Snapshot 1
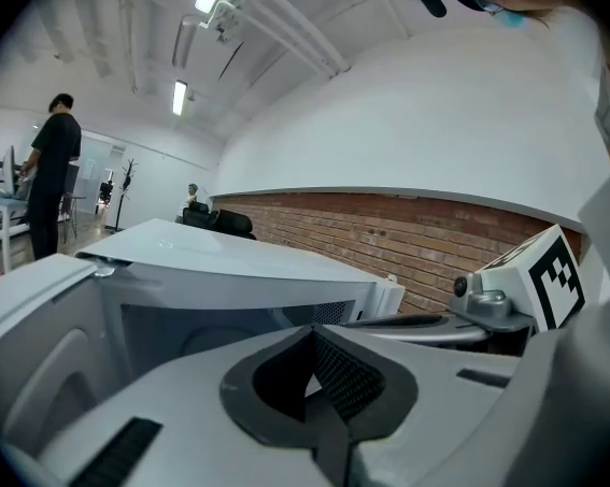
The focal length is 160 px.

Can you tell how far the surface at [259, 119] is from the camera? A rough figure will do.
The surface at [259, 119] sits 2.4 m from the camera.
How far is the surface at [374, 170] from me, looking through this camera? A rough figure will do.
The image puts the surface at [374, 170] at a depth of 0.8 m.
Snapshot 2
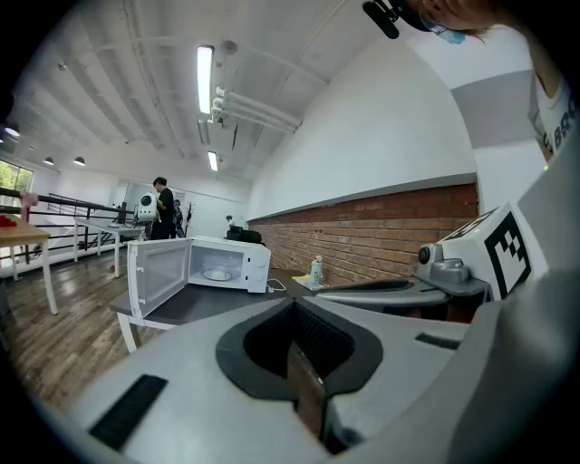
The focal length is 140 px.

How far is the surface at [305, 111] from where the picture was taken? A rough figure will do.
The image puts the surface at [305, 111] at a depth of 1.7 m.
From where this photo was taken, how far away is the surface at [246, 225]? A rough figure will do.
From the look of it, the surface at [246, 225] is 5.0 m from the camera.
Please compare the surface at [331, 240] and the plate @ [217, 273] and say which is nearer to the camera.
Out of the surface at [331, 240] and the plate @ [217, 273], closest to the camera is the plate @ [217, 273].
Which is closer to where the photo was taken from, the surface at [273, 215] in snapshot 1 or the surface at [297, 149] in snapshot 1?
Of the surface at [273, 215] in snapshot 1 and the surface at [297, 149] in snapshot 1, the camera is closer to the surface at [297, 149] in snapshot 1.
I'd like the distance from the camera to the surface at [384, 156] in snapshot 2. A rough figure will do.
From the look of it, the surface at [384, 156] in snapshot 2 is 0.6 m from the camera.
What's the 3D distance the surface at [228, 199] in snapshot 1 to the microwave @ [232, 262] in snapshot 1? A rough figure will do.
The distance of the surface at [228, 199] in snapshot 1 from the microwave @ [232, 262] in snapshot 1 is about 3.2 m.
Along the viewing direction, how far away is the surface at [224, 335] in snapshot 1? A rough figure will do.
The camera sees the surface at [224, 335] in snapshot 1 at a depth of 0.3 m.
